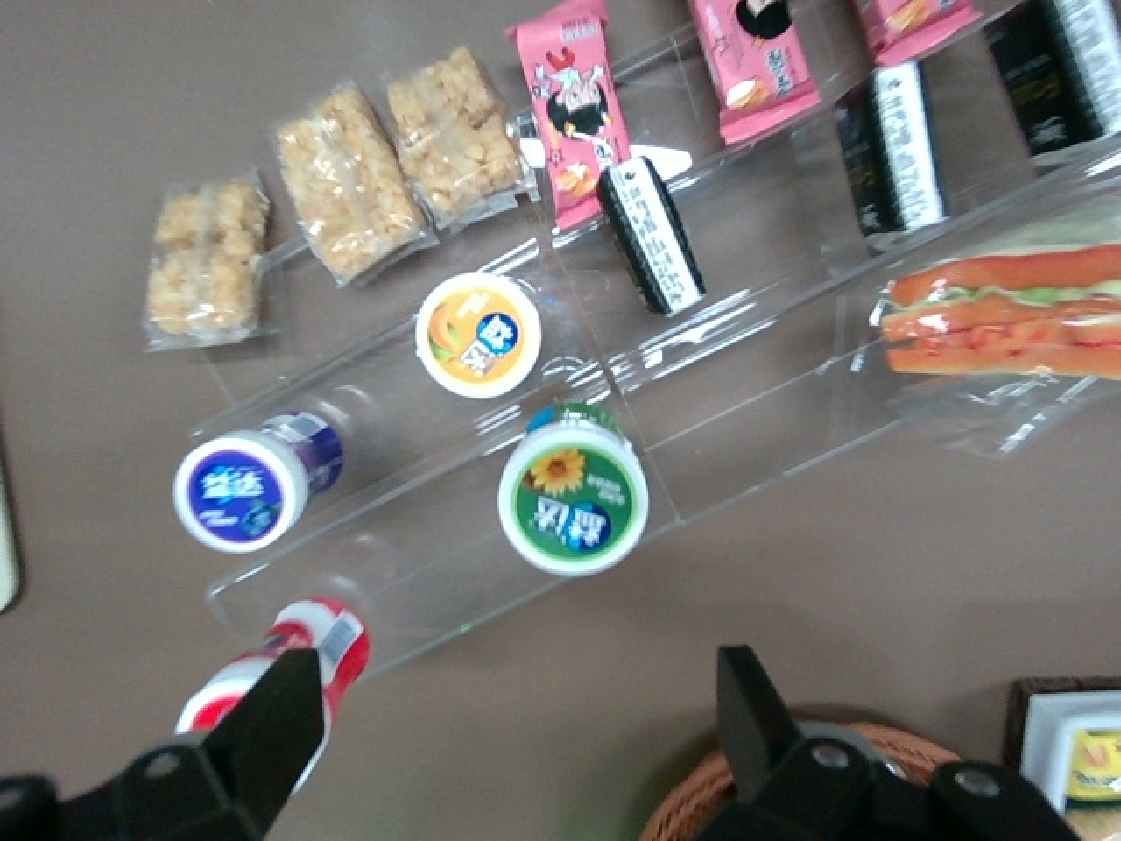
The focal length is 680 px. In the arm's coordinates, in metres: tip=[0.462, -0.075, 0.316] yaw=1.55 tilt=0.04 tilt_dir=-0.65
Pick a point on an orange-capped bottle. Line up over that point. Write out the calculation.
Orange-capped bottle: at (477, 333)
Going straight down, the gripper lands at: (547, 529)
Gap right in the picture ≈ -0.032 m
Gap up in the picture ≈ 0.069 m
Picture right, in the arm's axes = (cos(yaw), sin(yaw)) = (cos(1.55), sin(1.55)) = (0.021, 1.000)
Picture up, in the arm's axes = (-sin(yaw), cos(yaw)) = (-1.000, 0.021)
Move = gap right · picture right + gap up · picture up = -0.032 · (0.021, 1.000) + 0.069 · (-1.000, 0.021) = (-0.070, -0.031) m
Goal = tip + move = (0.462, -0.075) + (-0.070, -0.031) = (0.392, -0.106) m
Distance to move = √((-0.070)² + (-0.031)²) = 0.077 m
Lined up before moving (within 0.02 m)? 0.077 ≥ 0.02, so no
